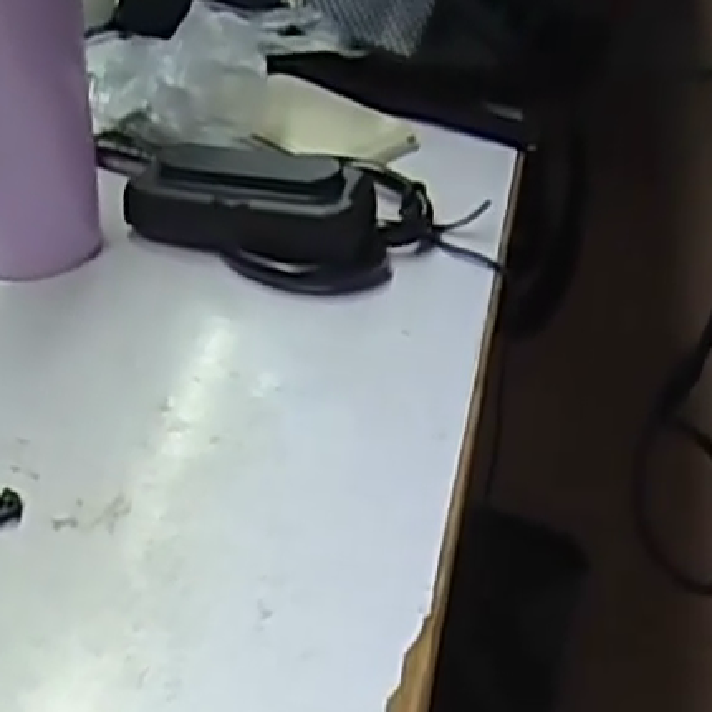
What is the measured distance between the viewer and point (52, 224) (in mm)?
450

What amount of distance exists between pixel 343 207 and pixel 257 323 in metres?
0.06

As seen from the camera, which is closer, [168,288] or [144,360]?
[144,360]

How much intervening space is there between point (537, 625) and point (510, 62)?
0.34 meters

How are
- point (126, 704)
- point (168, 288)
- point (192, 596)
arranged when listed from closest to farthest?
point (126, 704)
point (192, 596)
point (168, 288)

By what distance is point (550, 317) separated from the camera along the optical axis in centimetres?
67.5

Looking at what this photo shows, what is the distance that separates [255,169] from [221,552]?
0.19 meters

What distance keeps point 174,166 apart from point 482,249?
0.472 feet

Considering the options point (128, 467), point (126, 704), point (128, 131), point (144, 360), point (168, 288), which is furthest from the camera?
point (128, 131)

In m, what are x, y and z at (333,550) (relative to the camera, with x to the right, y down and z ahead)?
(-0.007, 0.063, 0.347)

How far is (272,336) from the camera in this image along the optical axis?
42.8 centimetres

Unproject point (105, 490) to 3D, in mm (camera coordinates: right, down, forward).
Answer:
(-84, 45, 355)

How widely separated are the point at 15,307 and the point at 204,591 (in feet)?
0.56

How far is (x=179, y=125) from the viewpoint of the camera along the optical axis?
1.720 feet

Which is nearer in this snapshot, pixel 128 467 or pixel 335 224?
pixel 128 467

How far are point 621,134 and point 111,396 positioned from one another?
1.216 feet

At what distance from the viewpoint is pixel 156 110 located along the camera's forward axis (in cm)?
52.8

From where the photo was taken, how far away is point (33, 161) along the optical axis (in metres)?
0.44

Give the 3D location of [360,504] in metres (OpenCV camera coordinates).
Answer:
(0.001, 0.050, 0.366)

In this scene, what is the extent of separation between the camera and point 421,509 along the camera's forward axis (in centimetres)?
36.6

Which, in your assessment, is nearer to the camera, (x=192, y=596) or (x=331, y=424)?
(x=192, y=596)

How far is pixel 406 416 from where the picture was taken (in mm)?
403

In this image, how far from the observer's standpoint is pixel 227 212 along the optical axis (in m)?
0.46
